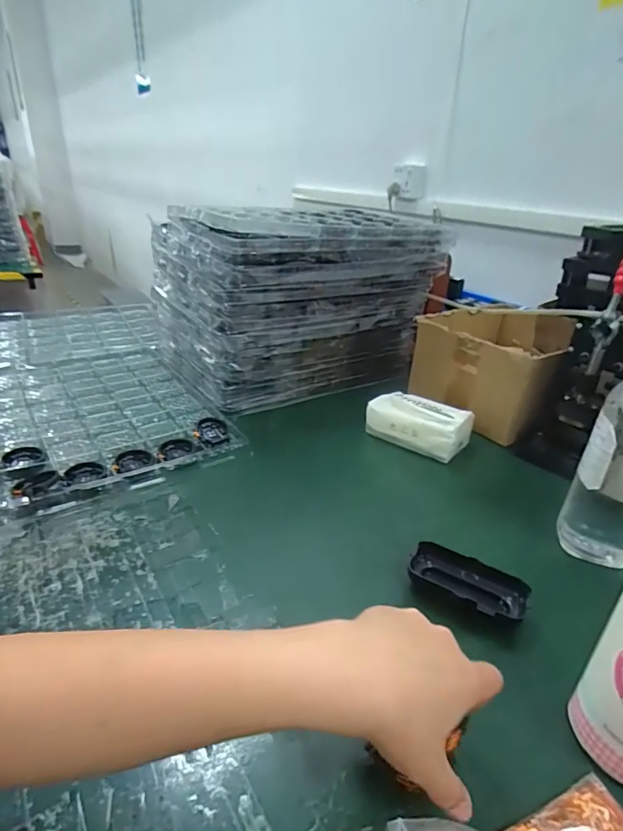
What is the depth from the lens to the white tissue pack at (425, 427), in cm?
70.7
